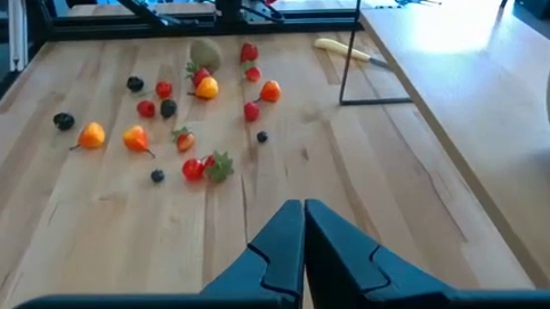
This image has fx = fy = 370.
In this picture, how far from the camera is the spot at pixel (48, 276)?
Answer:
approx. 34.5 cm
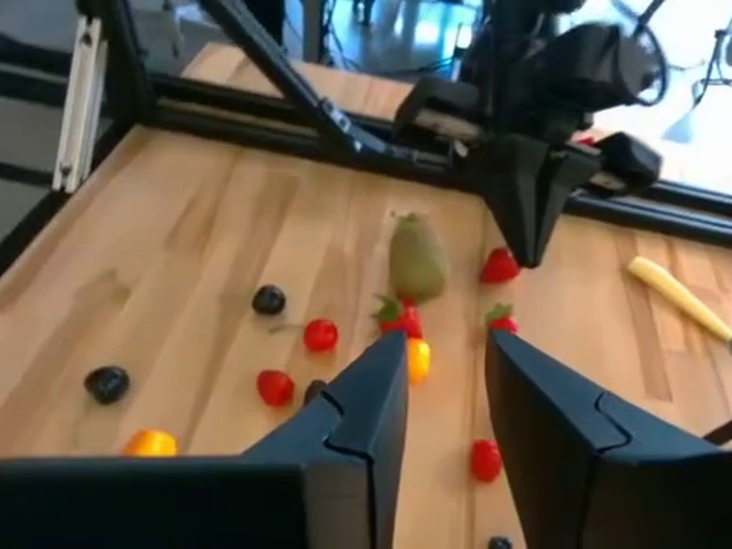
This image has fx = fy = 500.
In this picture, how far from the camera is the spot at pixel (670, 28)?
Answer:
approx. 279.3 cm
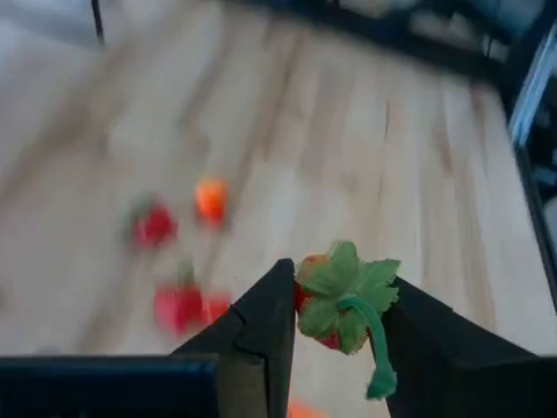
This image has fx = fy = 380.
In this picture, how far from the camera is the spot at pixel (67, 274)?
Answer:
approx. 26.9 cm
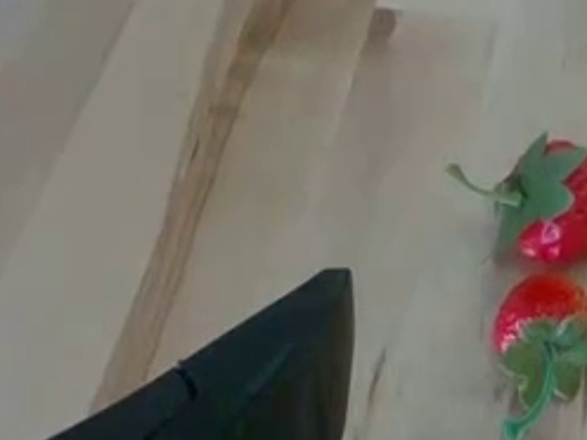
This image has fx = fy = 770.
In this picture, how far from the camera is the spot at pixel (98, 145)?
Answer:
approx. 26.4 cm
